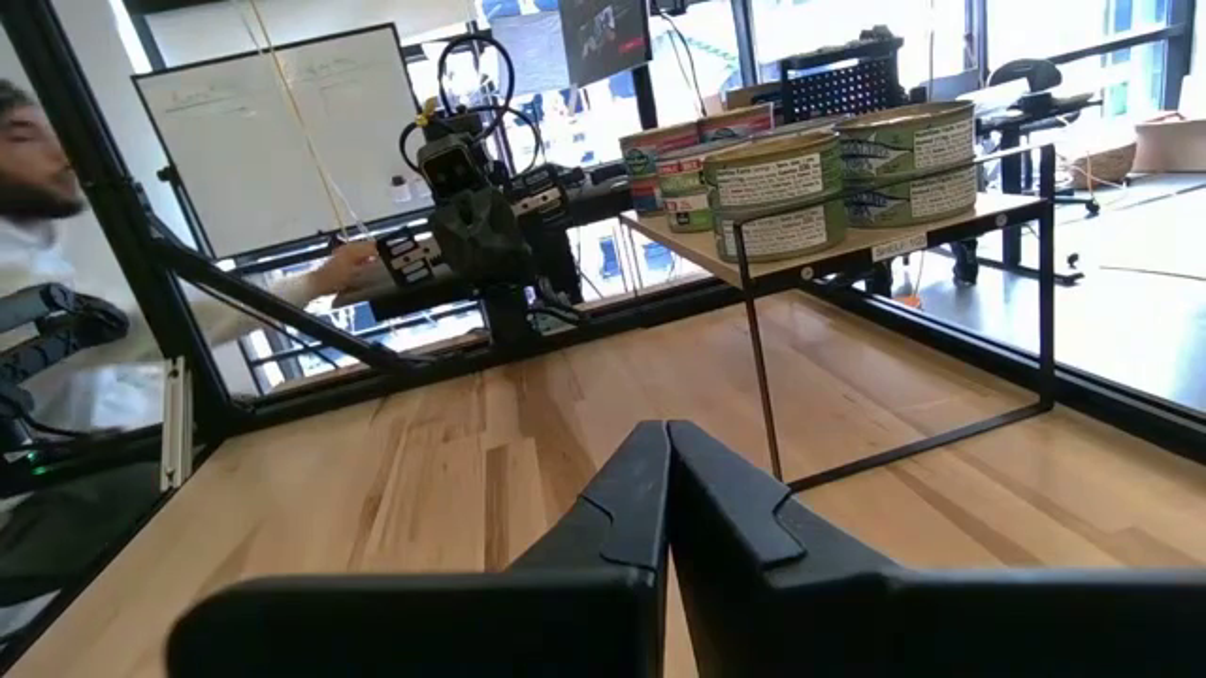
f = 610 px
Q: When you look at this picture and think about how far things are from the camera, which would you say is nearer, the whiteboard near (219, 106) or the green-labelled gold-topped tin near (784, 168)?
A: green-labelled gold-topped tin
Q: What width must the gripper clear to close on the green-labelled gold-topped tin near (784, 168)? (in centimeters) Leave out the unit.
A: 3.8
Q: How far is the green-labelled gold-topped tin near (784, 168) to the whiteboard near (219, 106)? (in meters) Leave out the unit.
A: 3.383
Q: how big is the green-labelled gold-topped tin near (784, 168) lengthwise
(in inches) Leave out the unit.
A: 3.0
